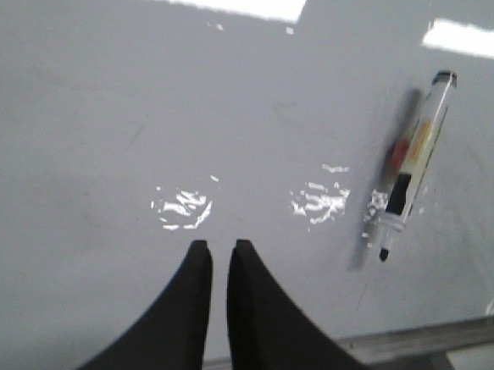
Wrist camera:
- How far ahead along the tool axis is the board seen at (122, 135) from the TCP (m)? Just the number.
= 0.12
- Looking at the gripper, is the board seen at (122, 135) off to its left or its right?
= left
